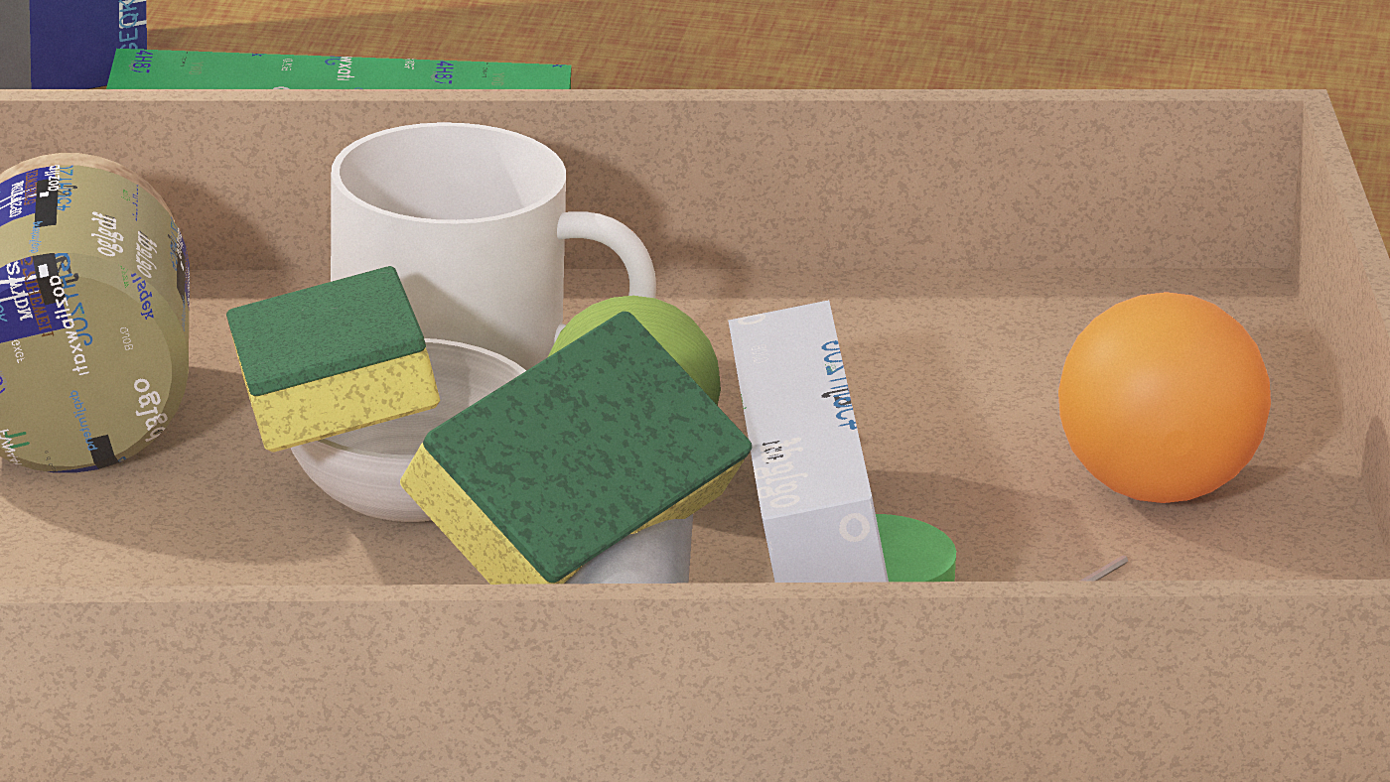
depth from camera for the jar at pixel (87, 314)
2.21 m
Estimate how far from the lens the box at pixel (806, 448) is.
2.12 m
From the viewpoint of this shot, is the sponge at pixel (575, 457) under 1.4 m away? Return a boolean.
false
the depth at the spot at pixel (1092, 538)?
2.23 m
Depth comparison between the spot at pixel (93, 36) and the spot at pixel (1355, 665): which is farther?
the spot at pixel (93, 36)
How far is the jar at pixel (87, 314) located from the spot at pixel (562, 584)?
0.26 m
